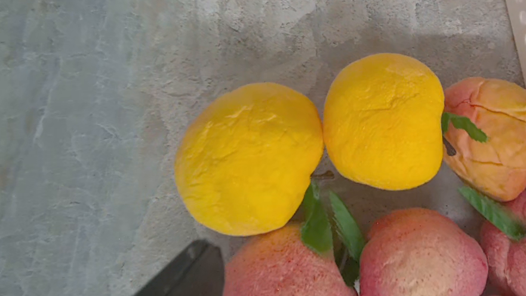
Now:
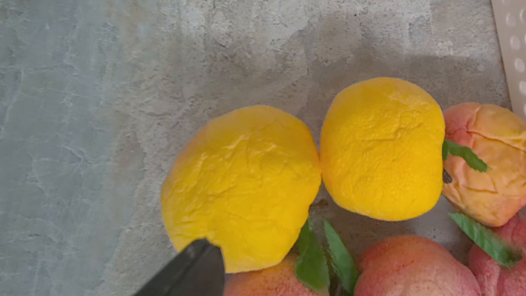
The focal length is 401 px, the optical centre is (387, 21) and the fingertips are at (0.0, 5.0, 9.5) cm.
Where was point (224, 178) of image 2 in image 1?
[227, 144]
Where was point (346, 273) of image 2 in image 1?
[352, 241]
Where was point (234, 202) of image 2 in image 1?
[236, 165]
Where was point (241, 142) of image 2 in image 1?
[243, 111]
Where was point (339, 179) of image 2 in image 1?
[339, 148]
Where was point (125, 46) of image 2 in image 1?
[148, 33]
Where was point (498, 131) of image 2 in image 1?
[502, 103]
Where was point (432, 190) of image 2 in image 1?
[430, 158]
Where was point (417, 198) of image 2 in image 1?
[415, 165]
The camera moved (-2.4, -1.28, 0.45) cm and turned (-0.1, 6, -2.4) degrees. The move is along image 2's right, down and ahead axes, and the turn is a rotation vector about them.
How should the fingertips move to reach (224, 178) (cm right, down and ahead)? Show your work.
Same point in image 1: (227, 144)
Lens distortion: small
Without the rotation = (227, 144) rotated by (0.1, -6, 2.4) degrees = (171, 141)
Shift in x = 171 - 224 = -53 px
Pixels from centre = 171 - 387 = -216 px
Depth = (focal length · move right - pixels from centre · move ahead) / shift = (401 · (-2.4) - (-216) · 0.45) / (-53) = (-962.4 - (-97.2)) / (-53) = -865.2 / (-53) = 16.3 cm
Right of the camera ≈ -6.6 cm
Down from the camera ≈ 5.9 cm
From the fingertips = (right, down, depth) - fingertips = (-6.6, 5.9, 16.3) - (0.0, 5.0, 9.5) = (-6.6, 0.9, 6.8) cm
Between the fingers? no
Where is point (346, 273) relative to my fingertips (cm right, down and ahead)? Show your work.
Same point in image 1: (352, 241)
Lens distortion: small
Without the rotation = (352, 241) rotated by (0.1, -6, 2.4) degrees = (300, 241)
Shift in x = 300 - 346 = -46 px
Pixels from centre = 300 - 387 = -87 px
Depth = (focal length · move right - pixels from centre · move ahead) / shift = (401 · (-2.4) - (-87) · 0.45) / (-46) = (-962.4 - (-39.15)) / (-46) = -923.25 / (-46) = 20.1 cm
Right of the camera ≈ -2.0 cm
Down from the camera ≈ 11.8 cm
From the fingertips = (right, down, depth) - fingertips = (-2.0, 11.8, 20.1) - (0.0, 5.0, 9.5) = (-2.0, 6.8, 10.6) cm
Between the fingers? no
